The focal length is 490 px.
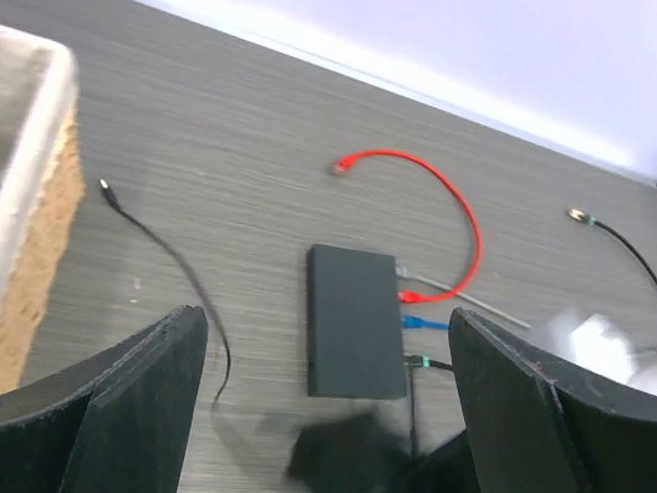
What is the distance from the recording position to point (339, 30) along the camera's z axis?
2.197 feet

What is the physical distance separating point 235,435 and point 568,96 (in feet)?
2.264

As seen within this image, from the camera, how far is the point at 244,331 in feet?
1.558

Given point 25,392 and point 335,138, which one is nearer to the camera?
point 25,392

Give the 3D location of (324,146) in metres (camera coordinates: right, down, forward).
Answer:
(-0.005, -0.125, 0.617)

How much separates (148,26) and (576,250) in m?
0.654

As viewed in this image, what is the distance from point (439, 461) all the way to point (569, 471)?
224 mm

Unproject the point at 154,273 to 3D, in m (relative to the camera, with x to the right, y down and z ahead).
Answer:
(-0.165, 0.026, 0.468)

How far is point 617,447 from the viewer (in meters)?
0.061

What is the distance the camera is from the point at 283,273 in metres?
0.518

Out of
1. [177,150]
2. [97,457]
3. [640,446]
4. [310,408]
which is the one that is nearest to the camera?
[640,446]

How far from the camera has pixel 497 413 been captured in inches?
4.18

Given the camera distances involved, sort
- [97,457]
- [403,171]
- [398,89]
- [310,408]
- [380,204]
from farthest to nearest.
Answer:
[398,89] → [403,171] → [380,204] → [310,408] → [97,457]

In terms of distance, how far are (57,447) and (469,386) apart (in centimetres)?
9.6

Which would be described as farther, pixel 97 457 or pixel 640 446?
pixel 97 457

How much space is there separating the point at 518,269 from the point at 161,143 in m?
0.472

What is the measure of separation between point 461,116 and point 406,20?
6.74 inches

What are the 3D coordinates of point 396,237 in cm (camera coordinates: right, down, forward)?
(8.3, -1.1, 59.5)

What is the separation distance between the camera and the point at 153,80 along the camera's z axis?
0.565 meters

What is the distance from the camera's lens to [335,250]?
525mm

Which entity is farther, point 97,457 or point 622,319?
point 622,319

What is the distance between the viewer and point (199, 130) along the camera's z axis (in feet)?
1.833

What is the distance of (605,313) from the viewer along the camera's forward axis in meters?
0.678
